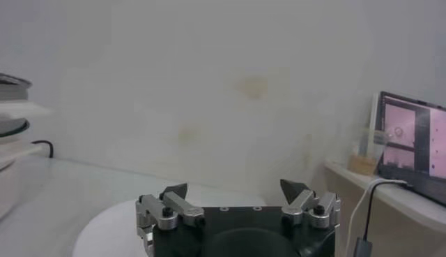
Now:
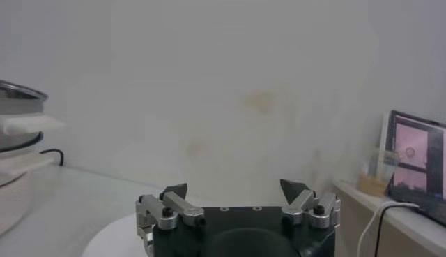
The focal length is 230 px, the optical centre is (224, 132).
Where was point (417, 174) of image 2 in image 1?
[405, 153]
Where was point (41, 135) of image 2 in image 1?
[27, 124]
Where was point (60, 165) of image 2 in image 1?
[50, 157]
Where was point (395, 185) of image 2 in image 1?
[384, 164]
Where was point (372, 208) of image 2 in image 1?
[363, 186]
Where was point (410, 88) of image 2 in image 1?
[398, 69]
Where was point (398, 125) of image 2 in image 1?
[387, 105]
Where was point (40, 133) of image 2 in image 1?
[26, 122]
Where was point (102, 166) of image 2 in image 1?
[93, 156]
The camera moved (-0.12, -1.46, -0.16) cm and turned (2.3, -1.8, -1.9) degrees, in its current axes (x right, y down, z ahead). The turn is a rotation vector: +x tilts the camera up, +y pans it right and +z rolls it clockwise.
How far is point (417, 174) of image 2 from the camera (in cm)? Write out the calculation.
In image 1: (405, 153)
Lens distortion: small
With the camera's turn undone = (405, 153) rotated by (-2.3, 1.8, 1.9) degrees = (417, 169)
Shift in y = 169 - 174 = -5 px, too small to triangulate
Depth by eye ≈ 64.8 cm
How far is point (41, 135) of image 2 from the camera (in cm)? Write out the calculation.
In image 1: (27, 124)
Lens distortion: small
With the camera's turn undone = (27, 124) rotated by (-2.3, 1.8, 1.9) degrees = (40, 127)
Shift in y = 127 - 135 = -8 px, too small to triangulate
Depth by eye ≈ 39.7 cm
